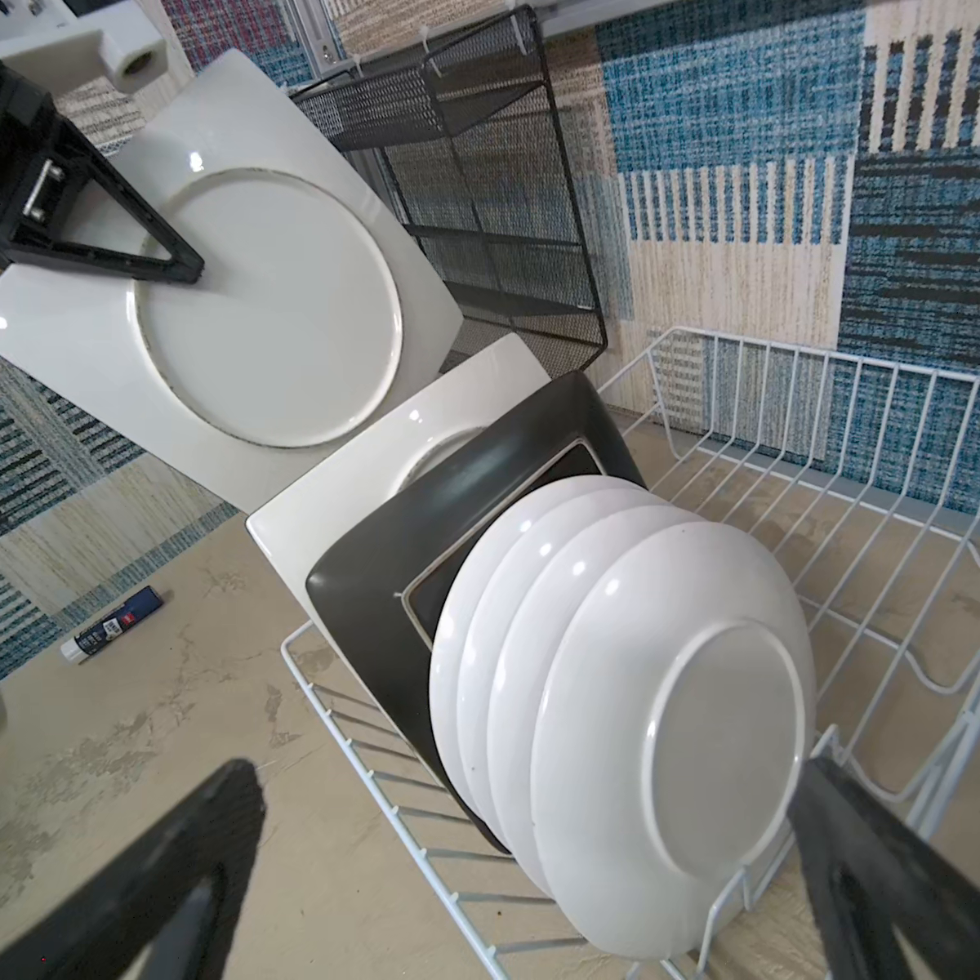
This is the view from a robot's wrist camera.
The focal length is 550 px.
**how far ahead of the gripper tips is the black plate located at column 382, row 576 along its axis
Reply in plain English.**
About 16.3 centimeters along the axis.

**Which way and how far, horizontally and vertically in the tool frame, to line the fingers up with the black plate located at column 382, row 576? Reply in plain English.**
It's 6.9 centimeters left and 7.3 centimeters down.

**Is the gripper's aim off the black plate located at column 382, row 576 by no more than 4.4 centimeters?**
no

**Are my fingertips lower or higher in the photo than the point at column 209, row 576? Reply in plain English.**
The fingertips are lower in the photo.

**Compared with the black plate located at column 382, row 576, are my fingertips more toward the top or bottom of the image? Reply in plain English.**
The fingertips are closer to the bottom edge than the black plate located at column 382, row 576.

